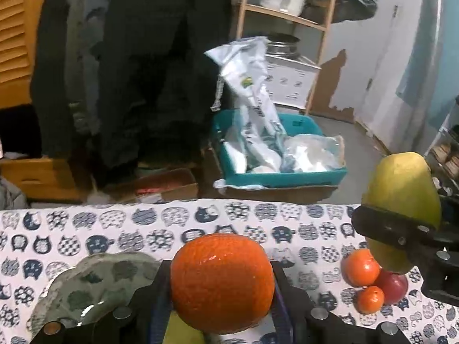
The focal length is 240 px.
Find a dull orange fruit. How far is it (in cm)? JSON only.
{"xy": [221, 275], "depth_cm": 8.8}
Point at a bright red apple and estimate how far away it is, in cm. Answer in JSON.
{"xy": [394, 284], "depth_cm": 32.0}
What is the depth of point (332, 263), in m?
0.40
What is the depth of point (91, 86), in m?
0.42
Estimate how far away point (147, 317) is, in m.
0.08
